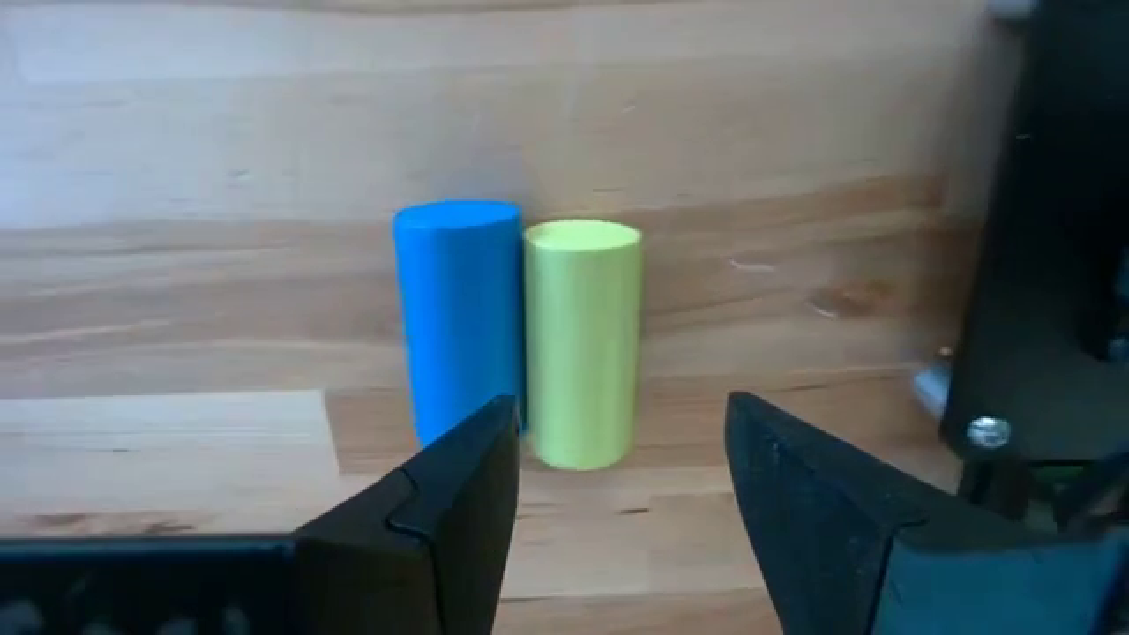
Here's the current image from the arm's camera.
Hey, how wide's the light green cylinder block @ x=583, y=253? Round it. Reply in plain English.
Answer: 1 inch or so.
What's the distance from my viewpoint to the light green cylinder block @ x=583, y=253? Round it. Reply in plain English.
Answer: 5 inches or so.
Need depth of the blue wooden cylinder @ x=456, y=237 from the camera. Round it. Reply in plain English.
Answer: The camera is 5 inches from the blue wooden cylinder @ x=456, y=237.
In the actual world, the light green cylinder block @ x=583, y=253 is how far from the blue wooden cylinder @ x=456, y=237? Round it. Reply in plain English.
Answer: It's about 1 inch.
